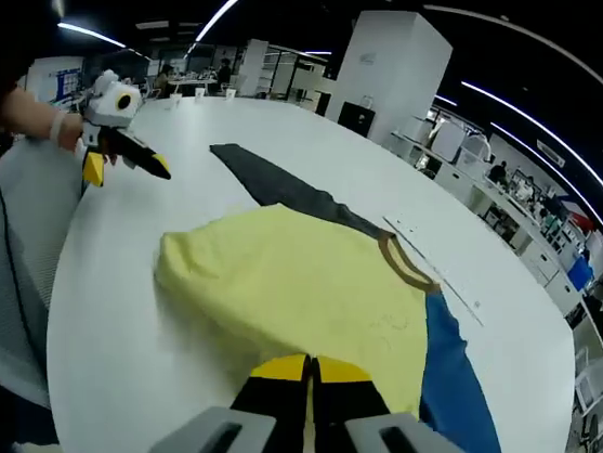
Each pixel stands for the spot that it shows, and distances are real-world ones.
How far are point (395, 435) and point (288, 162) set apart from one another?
559 millimetres

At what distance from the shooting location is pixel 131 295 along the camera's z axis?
182mm

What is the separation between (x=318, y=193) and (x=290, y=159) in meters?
0.175

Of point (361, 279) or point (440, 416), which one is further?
point (361, 279)

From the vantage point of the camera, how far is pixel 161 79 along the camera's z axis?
11.307 ft

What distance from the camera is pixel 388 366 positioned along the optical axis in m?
0.186

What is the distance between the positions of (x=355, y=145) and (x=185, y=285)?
0.913m

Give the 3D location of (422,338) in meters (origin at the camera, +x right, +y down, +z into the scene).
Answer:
(0.147, 0.133, 0.224)

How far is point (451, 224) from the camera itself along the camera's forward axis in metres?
0.555

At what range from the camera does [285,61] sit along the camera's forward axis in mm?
4926

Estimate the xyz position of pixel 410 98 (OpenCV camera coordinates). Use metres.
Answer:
(1.387, -1.708, 2.391)

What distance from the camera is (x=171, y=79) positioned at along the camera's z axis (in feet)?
11.372

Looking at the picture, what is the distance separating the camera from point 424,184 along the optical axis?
0.791 m

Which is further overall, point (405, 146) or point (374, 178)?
point (405, 146)

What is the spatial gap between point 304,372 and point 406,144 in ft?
10.568

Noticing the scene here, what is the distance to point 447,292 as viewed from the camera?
31.3cm

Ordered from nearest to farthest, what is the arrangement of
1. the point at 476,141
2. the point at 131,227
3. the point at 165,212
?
the point at 131,227, the point at 165,212, the point at 476,141

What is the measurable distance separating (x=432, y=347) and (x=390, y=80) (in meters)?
2.871

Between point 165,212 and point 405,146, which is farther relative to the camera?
point 405,146

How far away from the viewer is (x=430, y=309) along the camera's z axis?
26.5 centimetres

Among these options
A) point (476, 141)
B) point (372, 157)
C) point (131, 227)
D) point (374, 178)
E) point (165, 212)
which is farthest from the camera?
point (476, 141)

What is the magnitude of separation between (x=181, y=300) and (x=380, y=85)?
116.73 inches

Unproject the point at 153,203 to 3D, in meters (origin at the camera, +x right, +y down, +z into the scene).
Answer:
(-0.234, -0.042, 0.307)
